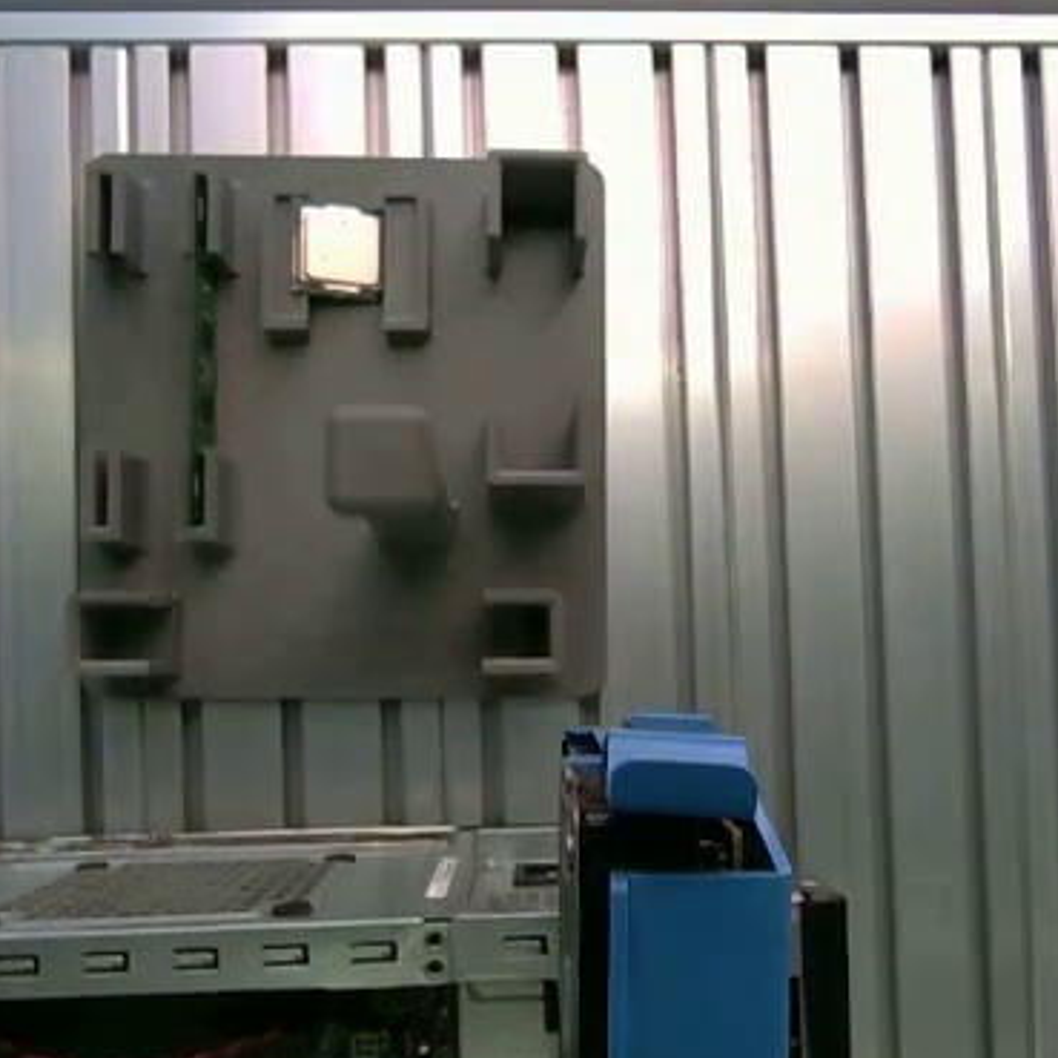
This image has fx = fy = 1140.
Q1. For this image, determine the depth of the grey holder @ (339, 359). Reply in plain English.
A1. From the lens, the grey holder @ (339, 359) is about 17.6 inches away.

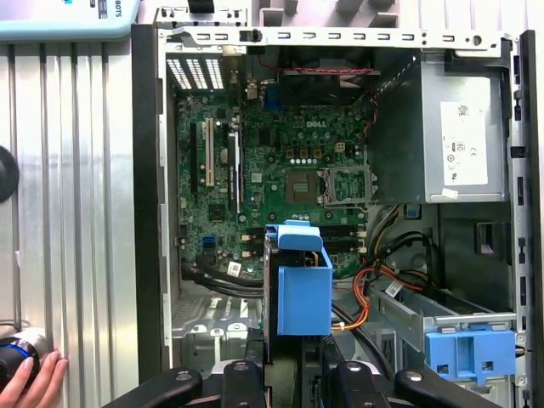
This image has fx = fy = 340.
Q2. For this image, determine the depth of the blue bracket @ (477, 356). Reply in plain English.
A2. From the lens, the blue bracket @ (477, 356) is about 11.7 inches away.

